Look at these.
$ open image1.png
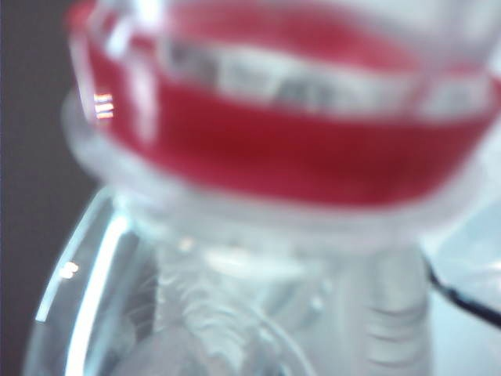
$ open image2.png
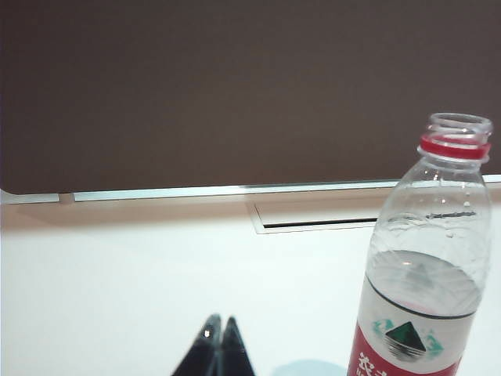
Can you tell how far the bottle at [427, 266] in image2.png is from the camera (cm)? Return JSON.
{"result_cm": 18.7}

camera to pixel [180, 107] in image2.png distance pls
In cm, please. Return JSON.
{"result_cm": 56.4}

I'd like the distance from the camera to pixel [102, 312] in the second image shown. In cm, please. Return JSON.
{"result_cm": 36.8}

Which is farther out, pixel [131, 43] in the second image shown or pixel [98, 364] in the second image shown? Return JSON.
{"result": "pixel [131, 43] in the second image shown"}

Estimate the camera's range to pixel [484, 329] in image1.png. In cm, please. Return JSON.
{"result_cm": 15.0}

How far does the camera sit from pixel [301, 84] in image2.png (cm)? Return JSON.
{"result_cm": 57.7}

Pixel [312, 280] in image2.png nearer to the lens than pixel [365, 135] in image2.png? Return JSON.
{"result": true}

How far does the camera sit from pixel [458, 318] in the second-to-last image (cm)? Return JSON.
{"result_cm": 16.0}

